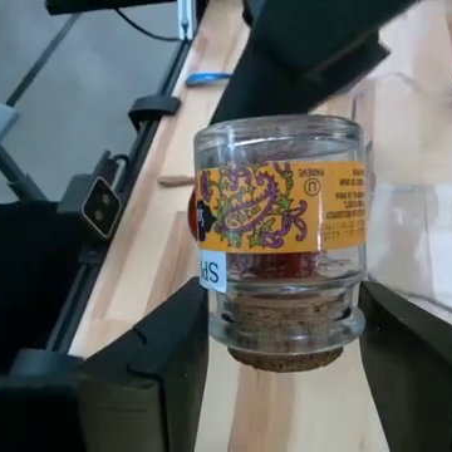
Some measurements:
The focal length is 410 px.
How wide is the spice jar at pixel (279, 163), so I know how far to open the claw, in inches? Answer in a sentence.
The span of the spice jar at pixel (279, 163) from edge to edge is 1.4 inches.
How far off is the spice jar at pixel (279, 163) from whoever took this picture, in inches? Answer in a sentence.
From the lens, the spice jar at pixel (279, 163) is about 3.2 inches away.
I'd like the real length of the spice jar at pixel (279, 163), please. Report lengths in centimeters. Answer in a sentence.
The longest measurement of the spice jar at pixel (279, 163) is around 5.2 centimeters.
